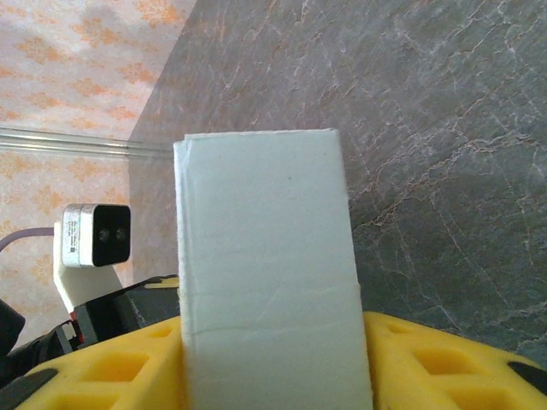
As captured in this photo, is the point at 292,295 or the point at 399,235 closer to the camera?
the point at 292,295

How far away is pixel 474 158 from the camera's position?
132 millimetres

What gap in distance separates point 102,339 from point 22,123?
63.3 cm

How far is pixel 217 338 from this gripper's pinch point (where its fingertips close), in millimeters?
24

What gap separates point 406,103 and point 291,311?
124 mm

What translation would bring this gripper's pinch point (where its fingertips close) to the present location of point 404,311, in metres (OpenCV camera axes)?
(0.060, 0.017, 0.065)

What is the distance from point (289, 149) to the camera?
3.21 inches

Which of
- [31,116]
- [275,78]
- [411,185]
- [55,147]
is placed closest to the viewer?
[411,185]

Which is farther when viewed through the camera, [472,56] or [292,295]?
[472,56]

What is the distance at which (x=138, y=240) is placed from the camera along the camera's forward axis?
65.5 centimetres

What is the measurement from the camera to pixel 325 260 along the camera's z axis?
78mm

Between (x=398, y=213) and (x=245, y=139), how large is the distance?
10.6cm

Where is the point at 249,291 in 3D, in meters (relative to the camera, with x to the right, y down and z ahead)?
(-0.006, 0.020, 0.076)

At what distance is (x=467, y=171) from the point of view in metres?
0.135

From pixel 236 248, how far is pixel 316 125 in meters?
0.152

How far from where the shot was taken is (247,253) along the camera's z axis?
77 millimetres

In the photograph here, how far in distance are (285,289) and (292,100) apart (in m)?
0.183

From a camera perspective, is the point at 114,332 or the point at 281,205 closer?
the point at 281,205

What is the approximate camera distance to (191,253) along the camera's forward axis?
7.7 cm

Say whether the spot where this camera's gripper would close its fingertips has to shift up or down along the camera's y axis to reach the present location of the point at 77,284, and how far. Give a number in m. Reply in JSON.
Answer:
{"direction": "down", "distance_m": 0.022}

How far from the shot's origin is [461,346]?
70 millimetres

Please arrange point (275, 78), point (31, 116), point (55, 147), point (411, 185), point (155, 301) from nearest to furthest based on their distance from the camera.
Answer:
point (411, 185) → point (155, 301) → point (275, 78) → point (31, 116) → point (55, 147)

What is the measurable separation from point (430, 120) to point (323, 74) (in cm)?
8.3

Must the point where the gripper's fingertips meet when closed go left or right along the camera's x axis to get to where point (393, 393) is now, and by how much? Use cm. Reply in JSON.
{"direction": "right", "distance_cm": 2.4}

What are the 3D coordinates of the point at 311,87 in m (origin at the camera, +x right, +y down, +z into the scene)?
(0.023, -0.075, 0.217)

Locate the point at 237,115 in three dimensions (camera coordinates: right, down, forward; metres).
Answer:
(-0.036, -0.079, 0.304)

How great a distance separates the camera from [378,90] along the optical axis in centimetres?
17.2
